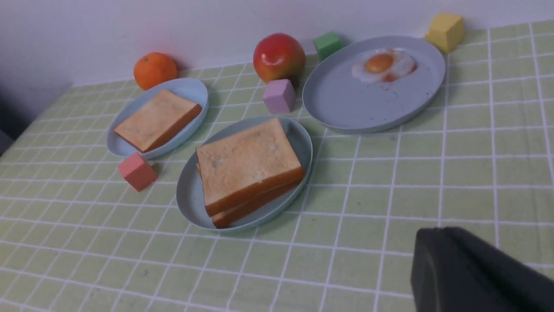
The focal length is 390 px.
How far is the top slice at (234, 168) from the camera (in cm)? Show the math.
Physical size ≈ 11.2 cm
Endpoints: (202, 182), (290, 146)
Size in pixels = √((290 − 202)² + (182 − 146)²) = 95 px
Depth = focal length × physical size / size in pixels = 390 × 11.2 / 95 = 46.0 cm
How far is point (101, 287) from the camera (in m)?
0.469
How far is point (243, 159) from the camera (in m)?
0.468
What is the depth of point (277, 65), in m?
0.565
